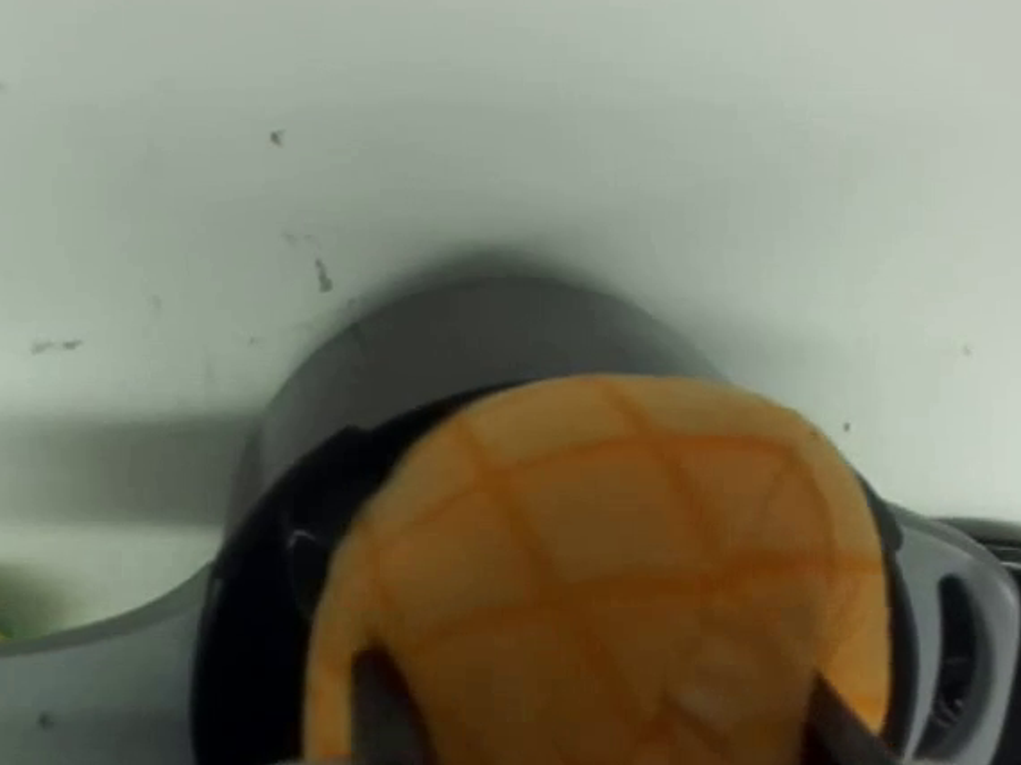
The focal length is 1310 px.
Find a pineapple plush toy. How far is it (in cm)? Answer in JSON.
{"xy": [609, 636], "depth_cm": 14.7}
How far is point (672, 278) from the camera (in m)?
0.263
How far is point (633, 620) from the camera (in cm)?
14.7
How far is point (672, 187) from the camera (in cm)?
25.5
